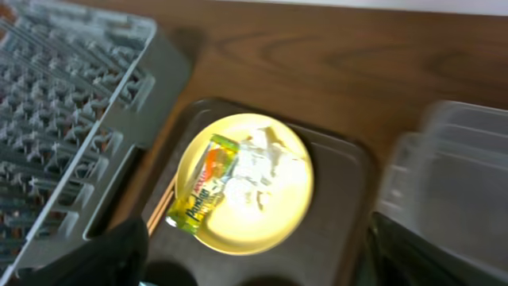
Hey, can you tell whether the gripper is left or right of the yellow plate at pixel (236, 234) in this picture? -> right
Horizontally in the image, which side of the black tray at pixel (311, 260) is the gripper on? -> left
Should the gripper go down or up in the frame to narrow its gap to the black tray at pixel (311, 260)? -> down
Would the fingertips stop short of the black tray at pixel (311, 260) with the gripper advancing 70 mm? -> yes
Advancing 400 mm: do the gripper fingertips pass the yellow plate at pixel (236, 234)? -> yes
